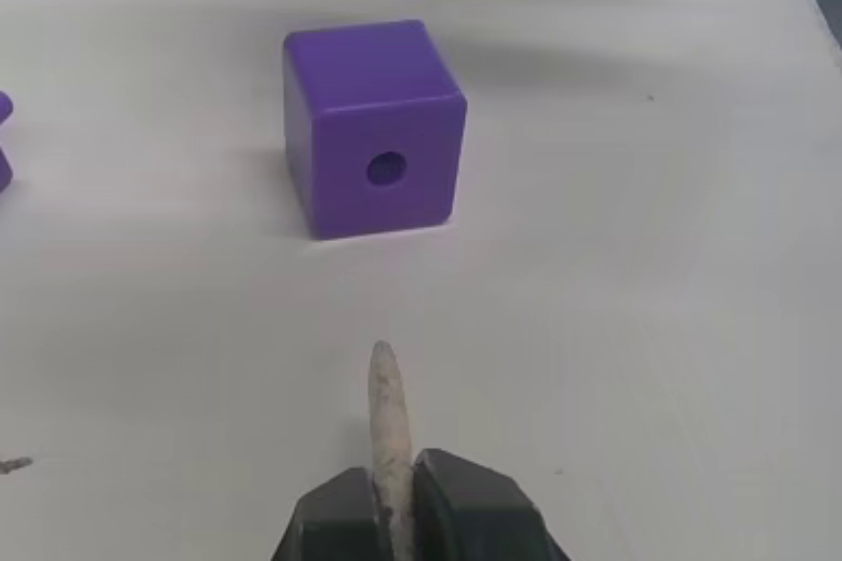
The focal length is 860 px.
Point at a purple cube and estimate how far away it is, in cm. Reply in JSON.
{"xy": [373, 126], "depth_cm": 15.0}
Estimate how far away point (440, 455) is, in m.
0.096
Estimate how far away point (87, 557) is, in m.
0.120
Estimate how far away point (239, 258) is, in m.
0.162
